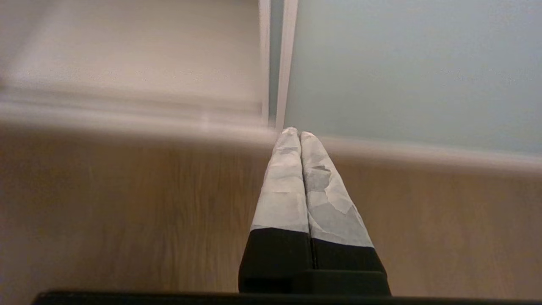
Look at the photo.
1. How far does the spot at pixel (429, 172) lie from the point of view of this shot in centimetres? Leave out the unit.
81.3
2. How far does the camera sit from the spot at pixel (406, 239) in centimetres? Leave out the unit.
73.0
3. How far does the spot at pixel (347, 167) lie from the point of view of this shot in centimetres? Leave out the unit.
80.6
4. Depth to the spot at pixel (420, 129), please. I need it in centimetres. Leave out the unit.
63.6
